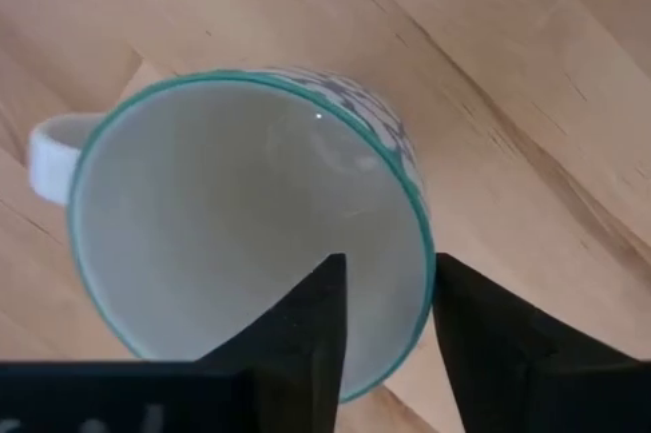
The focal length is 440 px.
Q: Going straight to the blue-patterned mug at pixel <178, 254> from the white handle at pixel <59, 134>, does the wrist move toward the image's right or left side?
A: right
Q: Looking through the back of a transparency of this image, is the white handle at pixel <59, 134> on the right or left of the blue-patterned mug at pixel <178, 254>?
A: right
